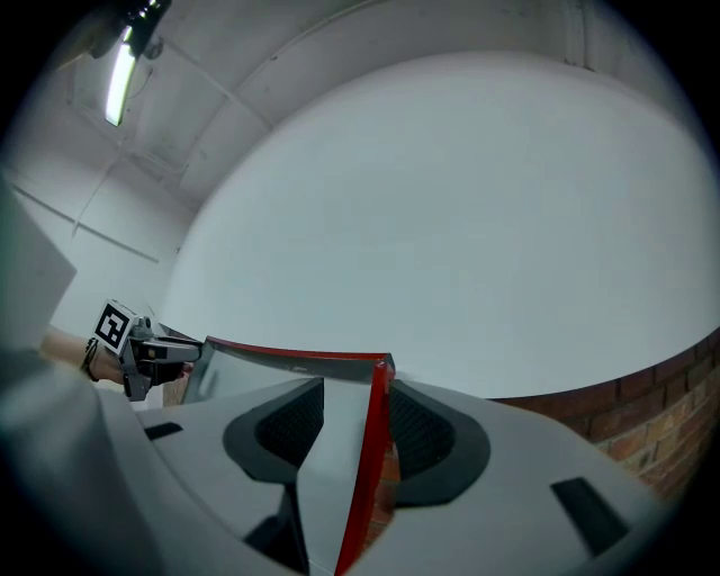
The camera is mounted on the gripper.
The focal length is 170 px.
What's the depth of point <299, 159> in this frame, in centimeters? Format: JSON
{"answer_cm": 39.4}
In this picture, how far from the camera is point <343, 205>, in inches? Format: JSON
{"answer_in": 9.1}
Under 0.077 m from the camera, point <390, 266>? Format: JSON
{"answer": false}
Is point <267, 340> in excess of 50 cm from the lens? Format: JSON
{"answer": false}
